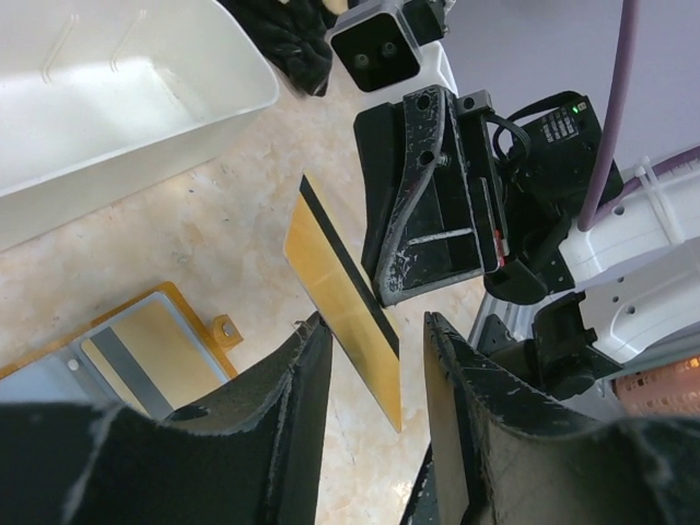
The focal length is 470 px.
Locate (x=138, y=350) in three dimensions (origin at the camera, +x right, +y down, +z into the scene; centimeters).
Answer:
(-12.3, 5.1, 28.1)

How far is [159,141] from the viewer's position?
268mm

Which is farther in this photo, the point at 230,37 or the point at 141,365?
the point at 230,37

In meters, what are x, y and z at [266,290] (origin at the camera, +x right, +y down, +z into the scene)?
(-0.067, 0.022, 0.384)

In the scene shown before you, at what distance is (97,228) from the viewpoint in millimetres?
309

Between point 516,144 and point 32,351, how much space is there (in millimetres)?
301

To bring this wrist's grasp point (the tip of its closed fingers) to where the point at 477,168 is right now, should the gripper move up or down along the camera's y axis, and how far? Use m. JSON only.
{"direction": "up", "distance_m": 0.070}

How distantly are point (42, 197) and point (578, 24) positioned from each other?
25.82 inches

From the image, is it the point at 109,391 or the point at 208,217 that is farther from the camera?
the point at 208,217

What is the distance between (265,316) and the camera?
14.63 inches

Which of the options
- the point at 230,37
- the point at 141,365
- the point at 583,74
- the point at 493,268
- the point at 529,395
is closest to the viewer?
the point at 529,395

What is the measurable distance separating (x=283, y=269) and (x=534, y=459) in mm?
370

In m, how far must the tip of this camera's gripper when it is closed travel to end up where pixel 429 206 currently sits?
0.105

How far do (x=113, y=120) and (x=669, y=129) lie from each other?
0.685 m

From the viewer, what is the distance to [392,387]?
183mm

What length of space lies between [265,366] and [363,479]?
1.015ft

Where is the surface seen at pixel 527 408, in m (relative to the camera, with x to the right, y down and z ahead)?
(0.028, 0.023, 0.074)

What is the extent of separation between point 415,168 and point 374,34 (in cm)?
8.6

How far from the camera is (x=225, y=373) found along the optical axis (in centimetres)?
31.7

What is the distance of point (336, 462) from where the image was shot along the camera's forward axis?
0.359 metres

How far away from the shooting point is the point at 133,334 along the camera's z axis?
284 millimetres

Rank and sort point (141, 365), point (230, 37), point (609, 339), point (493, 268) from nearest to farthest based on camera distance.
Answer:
point (493, 268), point (141, 365), point (230, 37), point (609, 339)

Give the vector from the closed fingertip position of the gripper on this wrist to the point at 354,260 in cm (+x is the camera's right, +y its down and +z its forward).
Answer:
(-0.6, -2.0, 3.4)

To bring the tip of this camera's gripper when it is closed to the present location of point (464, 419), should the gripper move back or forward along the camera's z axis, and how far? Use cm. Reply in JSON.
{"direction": "back", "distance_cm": 7.6}

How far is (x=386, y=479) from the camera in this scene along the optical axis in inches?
15.14

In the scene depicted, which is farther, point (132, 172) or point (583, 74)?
point (583, 74)

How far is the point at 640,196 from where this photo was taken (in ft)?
1.041
